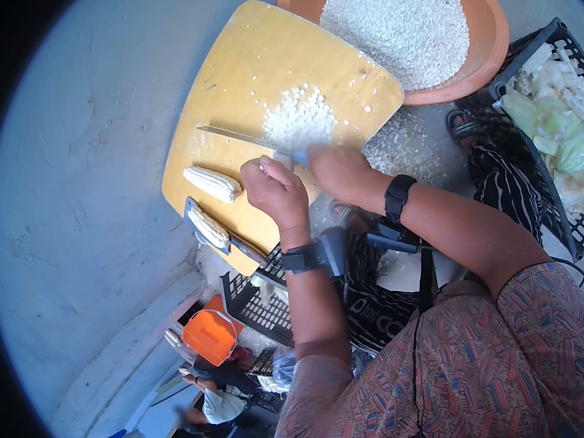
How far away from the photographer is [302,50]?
1.003 ft

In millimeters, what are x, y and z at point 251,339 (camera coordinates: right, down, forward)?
(-324, 853, 1438)

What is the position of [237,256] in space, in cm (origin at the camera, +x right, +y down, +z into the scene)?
(-14.9, 9.8, 58.9)

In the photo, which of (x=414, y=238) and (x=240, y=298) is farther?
(x=240, y=298)

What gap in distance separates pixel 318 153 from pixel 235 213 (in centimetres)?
28.7

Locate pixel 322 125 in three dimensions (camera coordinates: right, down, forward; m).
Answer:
(0.047, -0.156, 0.347)

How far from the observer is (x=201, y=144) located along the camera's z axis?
481 millimetres

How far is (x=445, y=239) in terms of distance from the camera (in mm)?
190

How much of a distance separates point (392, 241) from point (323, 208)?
0.506 meters

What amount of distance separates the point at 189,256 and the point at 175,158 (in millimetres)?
757

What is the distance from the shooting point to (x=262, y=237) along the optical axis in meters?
0.532

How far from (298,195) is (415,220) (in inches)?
5.93

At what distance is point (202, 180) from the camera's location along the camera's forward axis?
0.465m

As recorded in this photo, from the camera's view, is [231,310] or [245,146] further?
[231,310]

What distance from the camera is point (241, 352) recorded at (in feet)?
5.027

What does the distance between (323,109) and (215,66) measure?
0.268 meters

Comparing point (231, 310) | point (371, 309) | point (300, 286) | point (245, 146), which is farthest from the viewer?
point (231, 310)

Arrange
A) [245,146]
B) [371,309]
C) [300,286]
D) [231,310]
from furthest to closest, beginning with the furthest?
1. [231,310]
2. [245,146]
3. [371,309]
4. [300,286]

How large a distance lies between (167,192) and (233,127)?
13.16 inches

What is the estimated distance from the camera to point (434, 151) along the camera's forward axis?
52.1 cm

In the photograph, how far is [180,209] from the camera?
613mm

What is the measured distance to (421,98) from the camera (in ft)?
1.115

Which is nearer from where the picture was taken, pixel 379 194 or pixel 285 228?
pixel 379 194
